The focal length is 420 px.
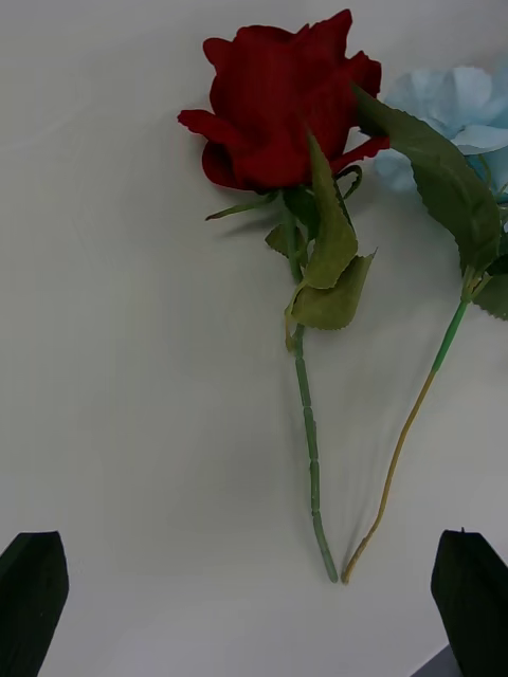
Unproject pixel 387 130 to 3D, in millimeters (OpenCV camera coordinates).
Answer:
(59, -91, 179)

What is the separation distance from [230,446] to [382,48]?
0.239 metres

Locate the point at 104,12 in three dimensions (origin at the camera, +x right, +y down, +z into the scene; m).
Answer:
(-0.067, -0.148, 0.186)

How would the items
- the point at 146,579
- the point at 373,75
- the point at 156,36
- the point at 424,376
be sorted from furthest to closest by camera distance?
the point at 424,376 > the point at 146,579 > the point at 156,36 > the point at 373,75

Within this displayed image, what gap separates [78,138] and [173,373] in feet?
0.401

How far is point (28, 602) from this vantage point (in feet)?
0.271

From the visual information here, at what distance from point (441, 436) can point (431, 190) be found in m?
0.163

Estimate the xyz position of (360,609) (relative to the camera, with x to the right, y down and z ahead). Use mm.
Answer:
(76, 190, 287)

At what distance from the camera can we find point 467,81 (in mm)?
182

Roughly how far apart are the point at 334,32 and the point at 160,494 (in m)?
0.235

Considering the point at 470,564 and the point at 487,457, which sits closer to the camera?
the point at 470,564

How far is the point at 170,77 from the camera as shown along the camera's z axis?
0.650ft

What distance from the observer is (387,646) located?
0.301 m

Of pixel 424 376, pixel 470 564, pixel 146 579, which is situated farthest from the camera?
pixel 424 376

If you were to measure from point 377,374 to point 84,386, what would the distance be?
6.73 inches

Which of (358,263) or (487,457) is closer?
(358,263)

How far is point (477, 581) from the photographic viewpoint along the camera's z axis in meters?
0.083

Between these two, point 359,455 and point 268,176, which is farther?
point 359,455

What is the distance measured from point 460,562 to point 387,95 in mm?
215

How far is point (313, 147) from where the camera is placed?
15.0cm

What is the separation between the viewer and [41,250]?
194 millimetres

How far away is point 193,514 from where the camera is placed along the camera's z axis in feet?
0.782

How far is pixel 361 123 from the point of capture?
0.618 ft
